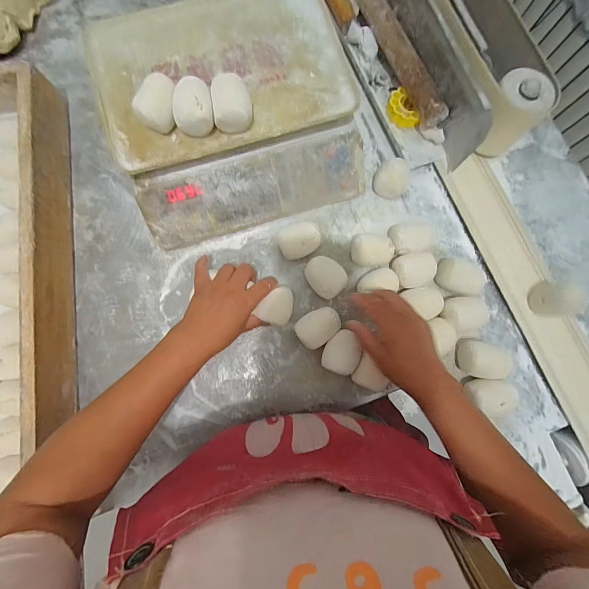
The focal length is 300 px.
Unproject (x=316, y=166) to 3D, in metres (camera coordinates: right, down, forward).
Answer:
(0.032, -0.188, 0.439)

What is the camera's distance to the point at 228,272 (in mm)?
404

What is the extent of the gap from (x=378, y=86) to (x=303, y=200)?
0.249 metres

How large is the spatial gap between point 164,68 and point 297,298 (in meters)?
0.369

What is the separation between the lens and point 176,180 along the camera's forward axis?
40.9 cm

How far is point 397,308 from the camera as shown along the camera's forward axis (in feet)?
1.163

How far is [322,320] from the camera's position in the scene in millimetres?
411

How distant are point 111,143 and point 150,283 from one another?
0.194 metres

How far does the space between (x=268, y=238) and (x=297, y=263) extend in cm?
6.1

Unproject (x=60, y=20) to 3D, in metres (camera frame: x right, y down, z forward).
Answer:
(-0.415, -0.485, 0.529)

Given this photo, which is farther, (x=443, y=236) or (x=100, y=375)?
(x=443, y=236)

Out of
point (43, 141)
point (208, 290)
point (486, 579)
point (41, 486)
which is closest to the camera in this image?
point (486, 579)

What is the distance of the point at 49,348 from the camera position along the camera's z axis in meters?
0.392

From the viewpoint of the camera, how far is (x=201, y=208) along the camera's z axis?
43.7 centimetres

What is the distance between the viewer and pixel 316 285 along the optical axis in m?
0.430

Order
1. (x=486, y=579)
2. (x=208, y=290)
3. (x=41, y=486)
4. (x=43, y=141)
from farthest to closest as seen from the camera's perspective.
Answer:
1. (x=43, y=141)
2. (x=208, y=290)
3. (x=41, y=486)
4. (x=486, y=579)

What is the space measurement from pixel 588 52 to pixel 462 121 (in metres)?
0.921

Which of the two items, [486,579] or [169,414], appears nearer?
[486,579]

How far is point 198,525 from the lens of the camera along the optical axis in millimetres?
219

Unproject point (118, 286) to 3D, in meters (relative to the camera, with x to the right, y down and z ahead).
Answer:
(-0.270, -0.013, 0.458)

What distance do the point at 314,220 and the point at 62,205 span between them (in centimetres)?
38.6

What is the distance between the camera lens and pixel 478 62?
0.410m

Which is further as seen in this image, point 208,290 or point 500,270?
point 500,270
